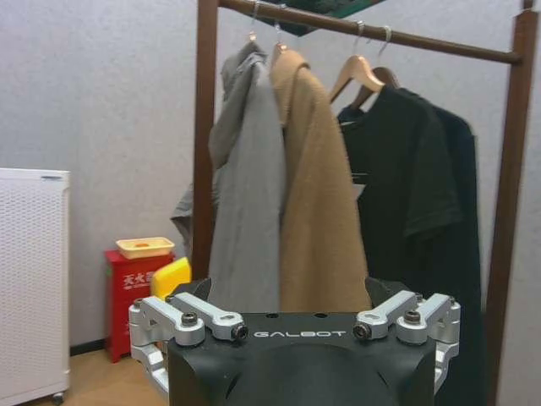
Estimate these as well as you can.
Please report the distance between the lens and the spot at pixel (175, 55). ~203.7 cm.
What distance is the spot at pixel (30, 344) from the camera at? ~147.2 cm.
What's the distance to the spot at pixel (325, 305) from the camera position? ~44.1 cm.
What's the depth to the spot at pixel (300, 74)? ~51.0 cm.
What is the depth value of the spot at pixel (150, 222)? ~208.1 cm.
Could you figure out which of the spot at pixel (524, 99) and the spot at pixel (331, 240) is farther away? The spot at pixel (524, 99).
